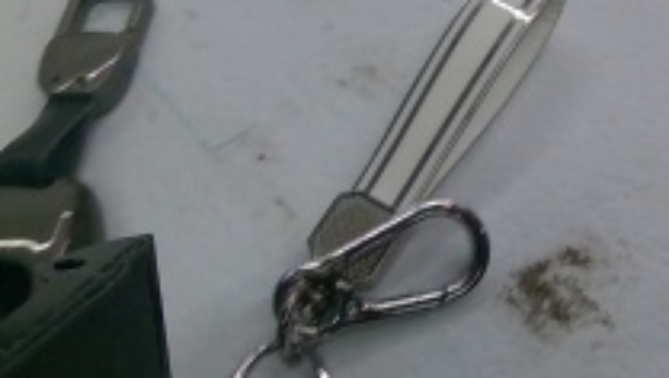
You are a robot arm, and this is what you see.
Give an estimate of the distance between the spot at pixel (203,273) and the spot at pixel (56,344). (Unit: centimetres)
That's roughly 8.4 cm.
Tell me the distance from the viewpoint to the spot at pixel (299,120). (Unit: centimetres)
The camera is 17.6 cm from the spot at pixel (299,120).
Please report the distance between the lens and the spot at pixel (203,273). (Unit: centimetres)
The spot at pixel (203,273) sits about 15.7 cm away.
